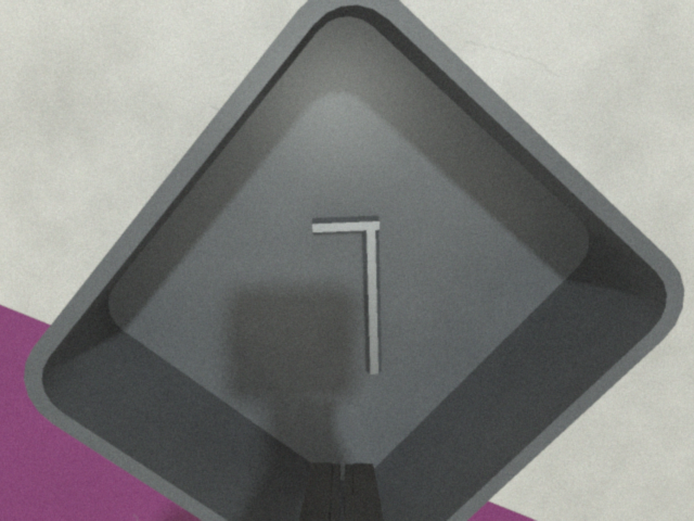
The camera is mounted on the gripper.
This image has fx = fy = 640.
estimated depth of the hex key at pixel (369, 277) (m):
0.243
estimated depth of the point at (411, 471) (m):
0.250
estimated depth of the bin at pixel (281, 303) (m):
0.252
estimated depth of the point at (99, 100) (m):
0.229
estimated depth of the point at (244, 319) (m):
0.253
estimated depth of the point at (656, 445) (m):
0.280
